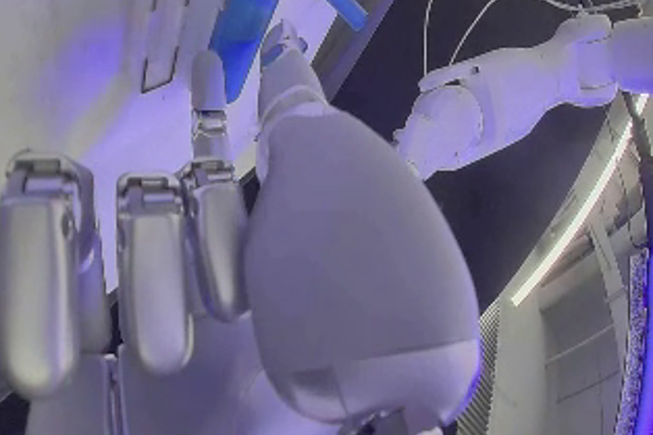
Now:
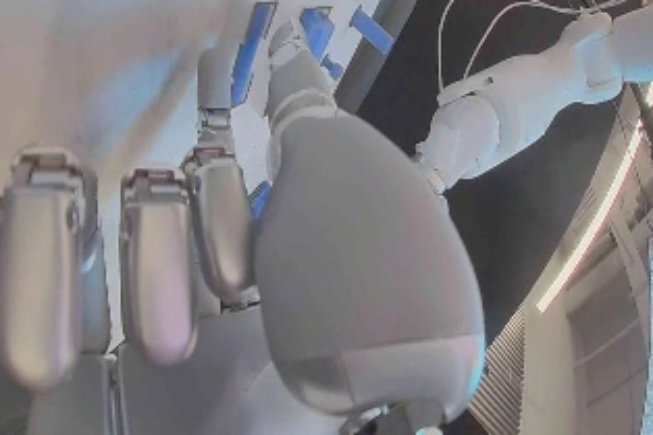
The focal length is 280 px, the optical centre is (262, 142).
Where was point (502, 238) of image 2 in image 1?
[478, 230]
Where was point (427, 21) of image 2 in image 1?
[414, 1]
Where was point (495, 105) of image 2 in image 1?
[480, 97]
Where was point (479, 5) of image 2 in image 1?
out of view
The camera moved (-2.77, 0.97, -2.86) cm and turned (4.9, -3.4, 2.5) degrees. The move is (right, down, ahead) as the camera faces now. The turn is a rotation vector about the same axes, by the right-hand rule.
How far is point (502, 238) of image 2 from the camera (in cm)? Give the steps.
Same point in image 1: (478, 230)
Lens distortion: too large to triangulate
Estimated depth ≈ 79.1 cm
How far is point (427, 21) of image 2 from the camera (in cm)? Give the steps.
Same point in image 1: (414, 1)
Lens distortion: too large to triangulate
Estimated depth ≈ 63.9 cm
